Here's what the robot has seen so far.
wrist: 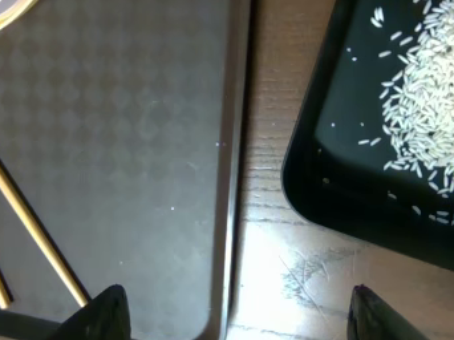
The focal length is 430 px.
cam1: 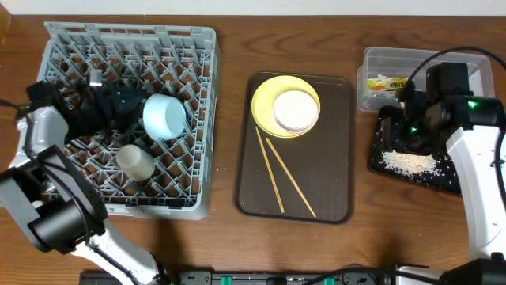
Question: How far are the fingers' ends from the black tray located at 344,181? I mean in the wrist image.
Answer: Around 16.9 centimetres

